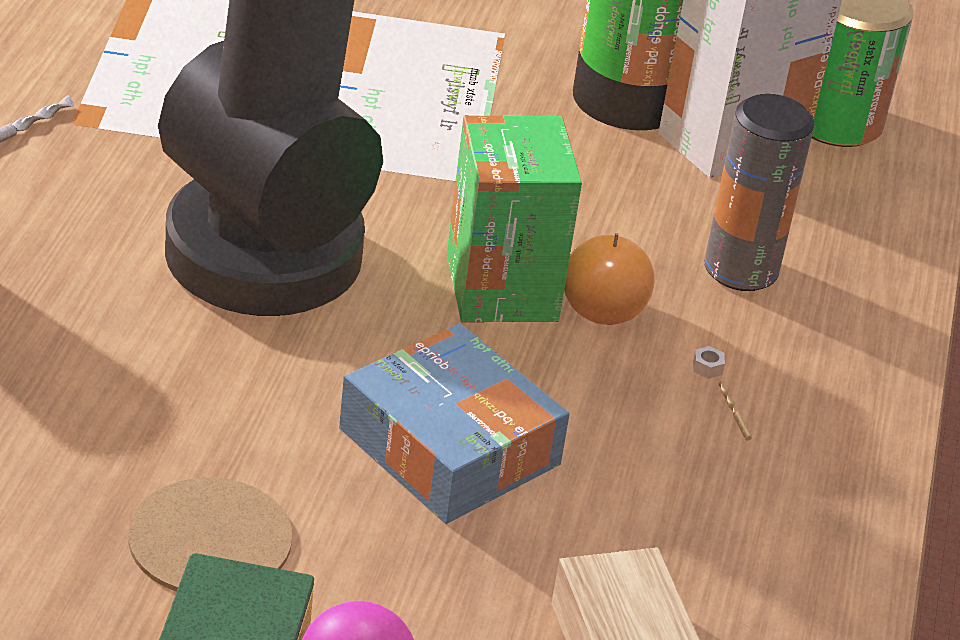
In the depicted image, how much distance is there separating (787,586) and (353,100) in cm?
55.5

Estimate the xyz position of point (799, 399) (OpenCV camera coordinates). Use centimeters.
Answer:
(21.0, 5.2, 150.8)

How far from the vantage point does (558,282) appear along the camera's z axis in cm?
152.2

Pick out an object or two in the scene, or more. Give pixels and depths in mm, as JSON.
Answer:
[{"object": "can", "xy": [861, 71], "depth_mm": 1700}]

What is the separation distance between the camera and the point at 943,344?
1.570 metres

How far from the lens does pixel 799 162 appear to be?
1.529m

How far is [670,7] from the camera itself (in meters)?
1.670

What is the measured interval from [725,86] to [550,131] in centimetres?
19.2

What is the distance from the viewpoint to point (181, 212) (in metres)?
1.536

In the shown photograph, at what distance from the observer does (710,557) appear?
1.383 m

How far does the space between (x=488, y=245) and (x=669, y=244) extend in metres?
0.185

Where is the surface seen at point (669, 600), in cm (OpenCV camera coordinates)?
(10.7, 15.8, 129.6)

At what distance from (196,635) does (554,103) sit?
649mm

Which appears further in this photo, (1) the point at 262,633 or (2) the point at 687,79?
(2) the point at 687,79

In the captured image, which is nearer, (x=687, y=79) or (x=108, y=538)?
(x=108, y=538)

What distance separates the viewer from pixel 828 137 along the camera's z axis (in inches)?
68.49

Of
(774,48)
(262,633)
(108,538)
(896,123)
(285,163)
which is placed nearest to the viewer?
(262,633)

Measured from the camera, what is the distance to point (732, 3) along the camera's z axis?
1.614m
